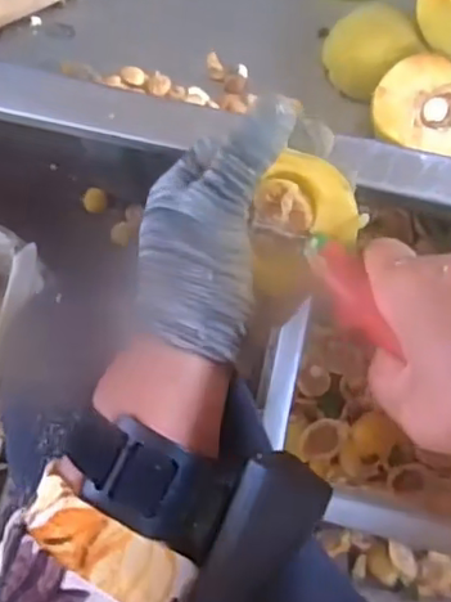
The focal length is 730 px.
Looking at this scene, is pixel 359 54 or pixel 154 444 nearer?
pixel 154 444

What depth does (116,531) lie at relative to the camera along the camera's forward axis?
282 millimetres

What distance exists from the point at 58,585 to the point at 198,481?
0.065 m

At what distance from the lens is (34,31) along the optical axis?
0.423m

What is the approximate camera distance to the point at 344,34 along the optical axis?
1.356ft

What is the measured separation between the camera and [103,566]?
0.281m

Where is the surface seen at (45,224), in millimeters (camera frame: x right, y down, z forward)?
(-212, -90, 839)

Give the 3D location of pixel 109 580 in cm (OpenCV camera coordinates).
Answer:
(-4.3, 10.2, 28.2)

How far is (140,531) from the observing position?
11.34 inches

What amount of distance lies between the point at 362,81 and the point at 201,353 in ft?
0.669

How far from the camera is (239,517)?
0.296 meters

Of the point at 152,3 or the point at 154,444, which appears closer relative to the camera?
the point at 154,444

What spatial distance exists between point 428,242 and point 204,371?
454mm

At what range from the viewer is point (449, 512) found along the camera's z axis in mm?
571

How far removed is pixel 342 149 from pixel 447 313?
125 mm

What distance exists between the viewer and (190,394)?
0.304 metres

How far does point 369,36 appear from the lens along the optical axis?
40.5 centimetres

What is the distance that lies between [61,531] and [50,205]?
0.600 meters

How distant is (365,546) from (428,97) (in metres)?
0.505

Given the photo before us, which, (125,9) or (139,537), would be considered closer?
(139,537)

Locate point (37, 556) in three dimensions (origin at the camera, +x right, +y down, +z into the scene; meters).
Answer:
(-0.070, 0.094, 0.281)
